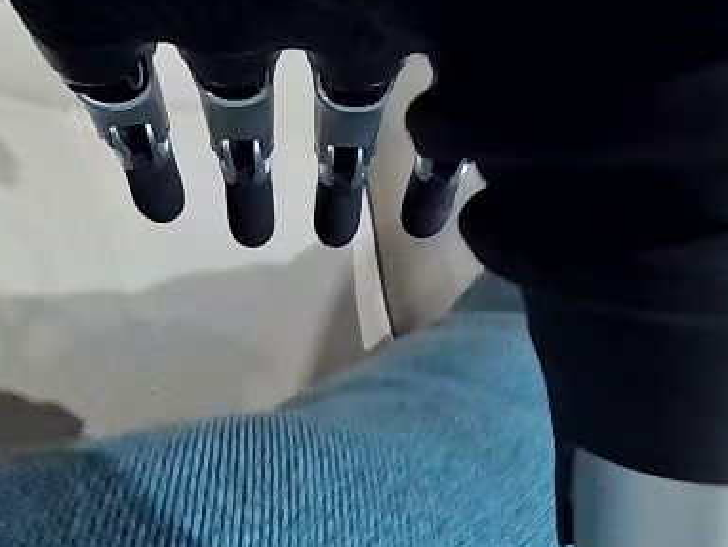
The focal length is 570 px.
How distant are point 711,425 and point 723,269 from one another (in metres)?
0.020

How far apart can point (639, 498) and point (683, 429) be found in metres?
0.013

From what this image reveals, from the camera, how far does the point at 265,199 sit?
162 millimetres

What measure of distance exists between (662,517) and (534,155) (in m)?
0.049

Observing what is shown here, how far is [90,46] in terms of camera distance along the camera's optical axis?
0.095m

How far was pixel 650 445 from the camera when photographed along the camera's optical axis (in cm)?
6.9

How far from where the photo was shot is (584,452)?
7.7cm

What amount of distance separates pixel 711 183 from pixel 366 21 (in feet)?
0.150

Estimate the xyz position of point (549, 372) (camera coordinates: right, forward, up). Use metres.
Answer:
(0.025, 0.075, -0.013)

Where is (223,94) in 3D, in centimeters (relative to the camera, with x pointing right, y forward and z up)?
(-3.1, 13.1, 3.9)

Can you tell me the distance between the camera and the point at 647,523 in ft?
0.241

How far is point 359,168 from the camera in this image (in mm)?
152

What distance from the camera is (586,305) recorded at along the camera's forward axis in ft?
0.209

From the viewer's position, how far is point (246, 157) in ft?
0.496

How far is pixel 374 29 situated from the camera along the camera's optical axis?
0.254ft

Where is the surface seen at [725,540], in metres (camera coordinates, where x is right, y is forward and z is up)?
(0.045, 0.071, -0.034)
